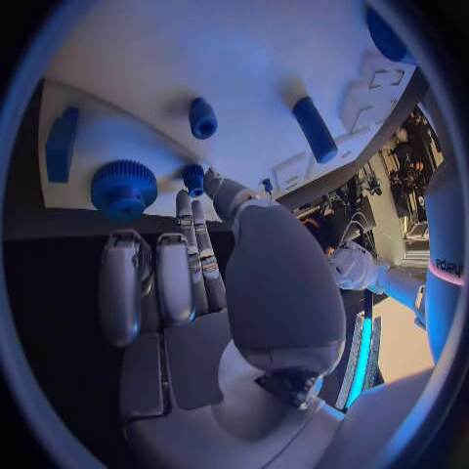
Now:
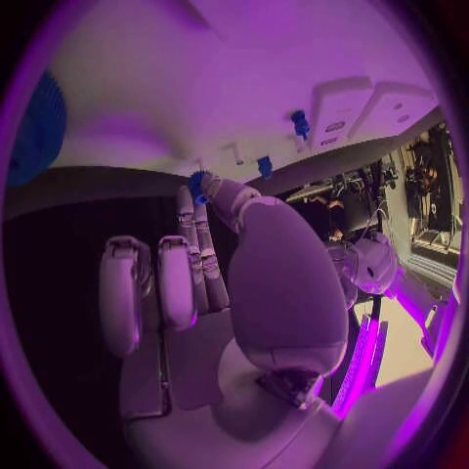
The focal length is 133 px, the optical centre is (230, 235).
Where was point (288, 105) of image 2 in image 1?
[258, 178]
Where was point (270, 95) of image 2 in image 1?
[247, 178]
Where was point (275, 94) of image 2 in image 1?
[249, 177]
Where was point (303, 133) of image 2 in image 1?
[269, 190]
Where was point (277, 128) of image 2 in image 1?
[255, 188]
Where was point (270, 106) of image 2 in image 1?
[248, 181]
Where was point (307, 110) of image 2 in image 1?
[270, 176]
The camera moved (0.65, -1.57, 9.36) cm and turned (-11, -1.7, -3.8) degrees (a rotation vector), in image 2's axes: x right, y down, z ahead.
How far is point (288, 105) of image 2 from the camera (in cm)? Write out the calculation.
Match in image 1: (258, 178)
Lens distortion: too large to triangulate
Estimated depth ≈ 8.4 cm
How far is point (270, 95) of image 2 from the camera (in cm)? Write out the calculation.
Match in image 1: (247, 178)
Lens distortion: too large to triangulate
Estimated depth ≈ 7.3 cm
